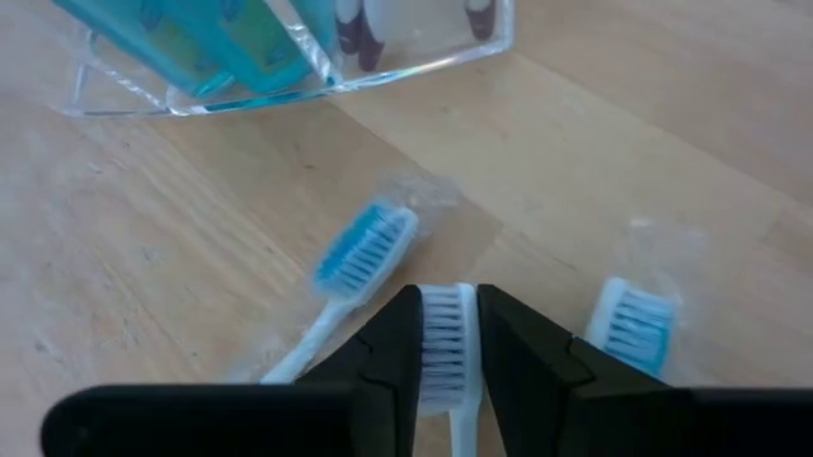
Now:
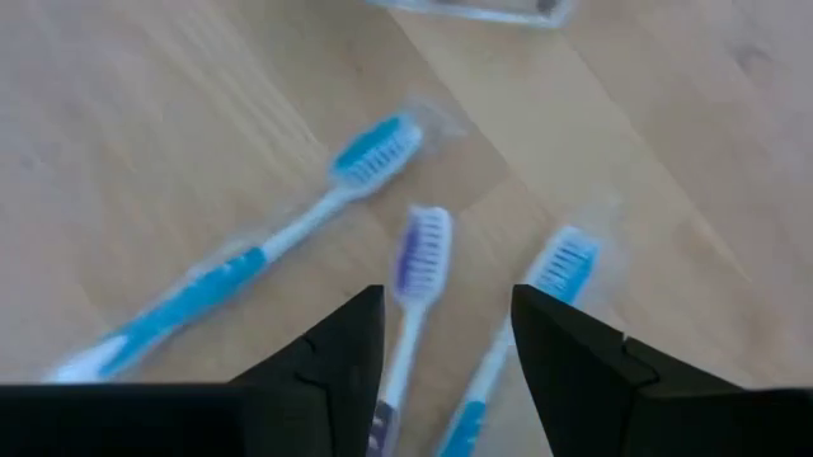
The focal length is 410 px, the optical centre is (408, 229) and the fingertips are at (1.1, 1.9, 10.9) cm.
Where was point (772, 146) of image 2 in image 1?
out of view
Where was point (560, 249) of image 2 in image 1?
[616, 315]
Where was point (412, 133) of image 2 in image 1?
[399, 219]
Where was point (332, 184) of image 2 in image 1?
[322, 301]
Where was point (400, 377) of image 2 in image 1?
out of view
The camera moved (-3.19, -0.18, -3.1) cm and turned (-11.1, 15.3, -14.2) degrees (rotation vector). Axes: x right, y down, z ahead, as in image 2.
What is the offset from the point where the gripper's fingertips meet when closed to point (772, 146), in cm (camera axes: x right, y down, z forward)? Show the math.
In image 1: out of view, so can't triangulate
Estimated depth ≈ 14.7 cm
Right of the camera ≈ 13.2 cm
Down from the camera ≈ -3.0 cm
Offset = (right, down, depth) - fingertips = (13.2, -3.0, 14.7) - (1.1, 1.9, 10.9) = (12.1, -4.9, 3.8) cm
Between the fingers? no
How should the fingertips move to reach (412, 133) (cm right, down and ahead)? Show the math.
In image 1: (399, 219)
Lens distortion: small
With the camera's turn undone = (399, 219) rotated by (11.1, -15.3, 14.2) degrees = (299, 120)
Disparity in x = 299 - 412 = -113 px
Pixels from centre = 299 - 408 = -109 px
Depth = (focal length × move right - pixels from centre × move ahead) / disparity = (410 × (-3.19) - (-109) × (-3.1)) / (-113) = (-1307.9 - 337.9) / (-113) = -1645.8 / (-113) = 14.6 cm
Right of the camera = (x - centre x) × depth / focal length = (412 - 408) × 14.6 / 410 = 0.1 cm
Down from the camera = (y - centre y) × depth / focal length = (133 - 229) × 14.6 / 410 = -3.4 cm
Offset = (right, down, depth) - fingertips = (0.1, -3.4, 14.6) - (1.1, 1.9, 10.9) = (-1.0, -5.3, 3.7) cm
Between the fingers? no
